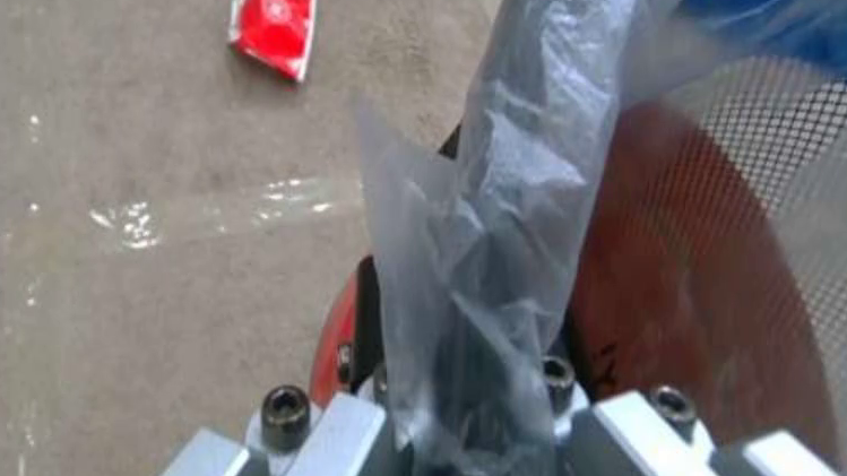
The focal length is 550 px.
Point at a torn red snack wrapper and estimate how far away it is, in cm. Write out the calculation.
Pixel: (271, 26)
Endpoints: (232, 2), (313, 25)
Size in pixels = √((313 - 232)² + (25 - 2)²) = 84 px
Actual size ≈ 10.1 cm
Depth = focal length × actual size / size in pixels = 550 × 10.1 / 84 = 66.1 cm
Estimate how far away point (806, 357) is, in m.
0.198
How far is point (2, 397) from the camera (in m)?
0.481
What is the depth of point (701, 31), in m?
0.172
